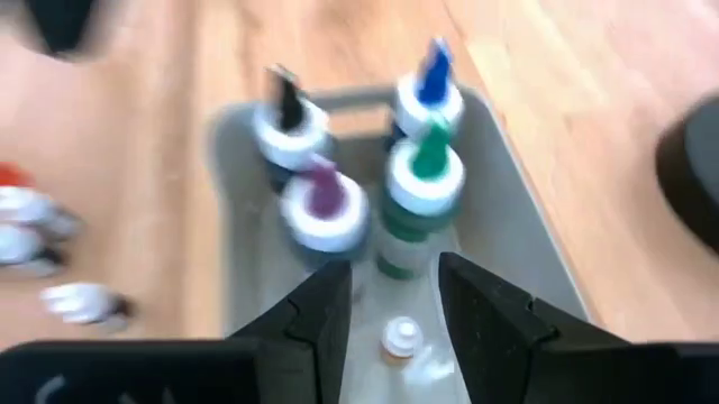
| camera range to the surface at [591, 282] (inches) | 8.5 |
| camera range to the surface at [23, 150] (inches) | 10.1 |
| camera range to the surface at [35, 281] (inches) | 8.3 |
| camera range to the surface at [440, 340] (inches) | 7.8 |
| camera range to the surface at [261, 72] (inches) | 11.7 |
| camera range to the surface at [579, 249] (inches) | 8.9 |
